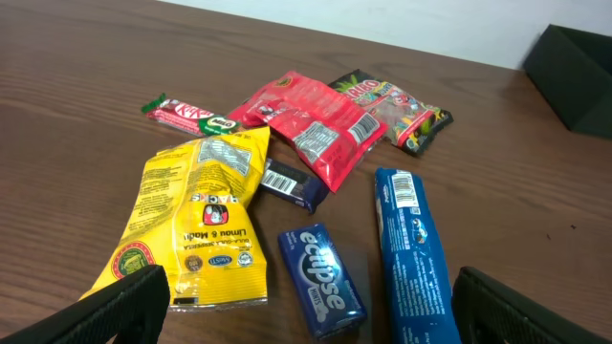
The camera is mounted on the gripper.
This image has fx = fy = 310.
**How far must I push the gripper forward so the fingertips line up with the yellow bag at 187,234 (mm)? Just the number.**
93

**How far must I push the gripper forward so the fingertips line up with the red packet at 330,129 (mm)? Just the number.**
229

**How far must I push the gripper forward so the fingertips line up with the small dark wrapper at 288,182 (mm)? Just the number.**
176

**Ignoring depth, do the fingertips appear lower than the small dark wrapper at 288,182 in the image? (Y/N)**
Y

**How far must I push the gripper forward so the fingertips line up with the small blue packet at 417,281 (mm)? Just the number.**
84

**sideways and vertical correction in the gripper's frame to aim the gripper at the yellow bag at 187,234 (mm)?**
78 to the left, 53 down

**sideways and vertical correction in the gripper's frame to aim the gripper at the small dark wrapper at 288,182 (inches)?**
0.7 to the left, 2.3 down

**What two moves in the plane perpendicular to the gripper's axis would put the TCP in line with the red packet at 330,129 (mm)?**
22 to the right, 27 down

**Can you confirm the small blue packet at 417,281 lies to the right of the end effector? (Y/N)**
Y

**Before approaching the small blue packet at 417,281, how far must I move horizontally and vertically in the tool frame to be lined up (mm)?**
74 to the right, 85 down

